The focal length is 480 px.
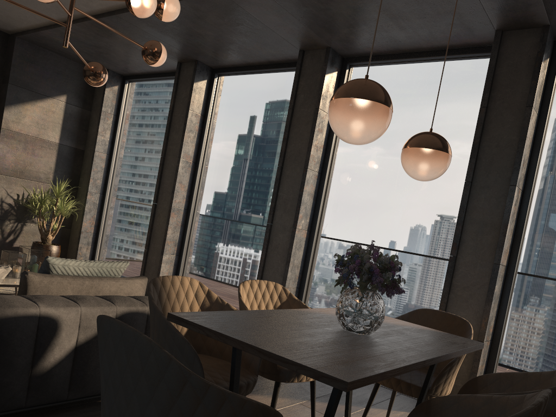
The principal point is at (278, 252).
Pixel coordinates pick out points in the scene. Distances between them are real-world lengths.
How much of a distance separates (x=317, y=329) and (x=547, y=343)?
2.53 meters

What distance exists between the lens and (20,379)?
224cm

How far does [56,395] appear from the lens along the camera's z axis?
2.41m

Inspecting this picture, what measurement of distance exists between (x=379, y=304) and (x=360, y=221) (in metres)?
2.72

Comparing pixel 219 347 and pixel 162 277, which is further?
pixel 219 347

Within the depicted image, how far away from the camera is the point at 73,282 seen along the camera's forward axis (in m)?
2.67

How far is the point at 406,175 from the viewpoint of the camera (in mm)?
4428

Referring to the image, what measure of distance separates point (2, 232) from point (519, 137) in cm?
633

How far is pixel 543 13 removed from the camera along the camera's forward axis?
11.2ft

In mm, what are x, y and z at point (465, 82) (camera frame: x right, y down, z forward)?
(1628, -1482, 4174)

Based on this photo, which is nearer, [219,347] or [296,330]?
[296,330]

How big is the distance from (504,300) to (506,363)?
19.7 inches

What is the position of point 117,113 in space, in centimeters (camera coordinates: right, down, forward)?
(-241, -210, 721)

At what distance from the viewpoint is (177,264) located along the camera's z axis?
6141 millimetres

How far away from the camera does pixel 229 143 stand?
19.1 feet

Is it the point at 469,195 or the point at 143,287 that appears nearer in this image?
the point at 143,287

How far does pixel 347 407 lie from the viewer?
2.62 m

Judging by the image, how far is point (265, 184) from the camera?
543 centimetres

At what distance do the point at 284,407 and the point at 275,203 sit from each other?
2349 mm

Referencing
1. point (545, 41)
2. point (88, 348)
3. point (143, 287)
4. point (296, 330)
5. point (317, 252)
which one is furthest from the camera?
point (317, 252)

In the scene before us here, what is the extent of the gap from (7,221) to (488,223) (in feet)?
19.9

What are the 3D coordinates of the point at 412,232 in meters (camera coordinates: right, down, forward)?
(1.22, -0.18, 4.35)

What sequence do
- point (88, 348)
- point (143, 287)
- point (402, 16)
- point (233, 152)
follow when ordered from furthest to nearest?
point (233, 152), point (402, 16), point (143, 287), point (88, 348)
